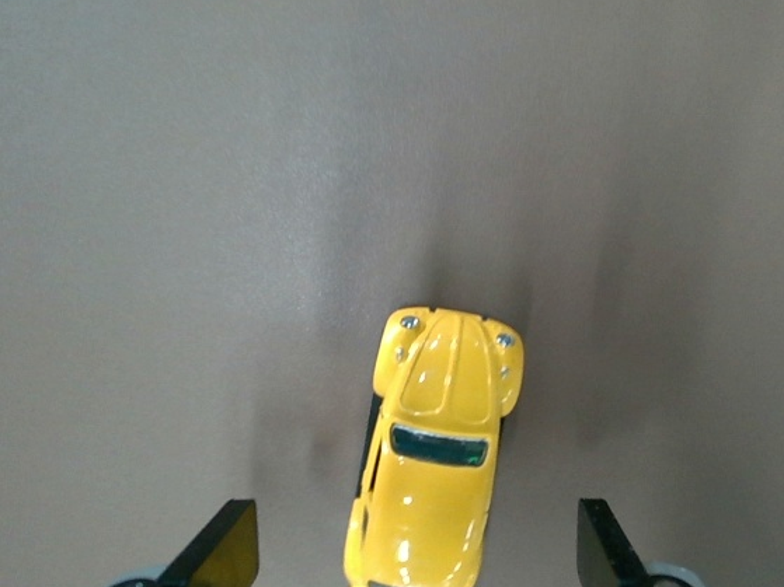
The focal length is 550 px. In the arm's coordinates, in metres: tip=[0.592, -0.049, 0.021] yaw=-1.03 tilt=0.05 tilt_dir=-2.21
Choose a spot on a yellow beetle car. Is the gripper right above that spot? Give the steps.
Yellow beetle car: at (434, 481)
Going straight down, the gripper lands at: (419, 509)
Error right in the image ≈ 0.005 m
Error up in the image ≈ 0.009 m
Image right, in the arm's axes = (cos(yaw), sin(yaw)) = (cos(-1.03), sin(-1.03)) = (0.515, -0.857)
Image up, in the arm's axes = (-sin(yaw), cos(yaw)) = (0.857, 0.515)
Move = error right × image right + error up × image up = 0.005 × (0.515, -0.857) + 0.009 × (0.857, 0.515) = (0.010, 0.000) m
Goal = tip + move = (0.592, -0.049) + (0.010, 0.000) = (0.602, -0.049) m
Distance to move = √(0.010² + 0.000²) = 0.010 m
Lined up (within 0.02 m)? 0.010 < 0.02, so yes
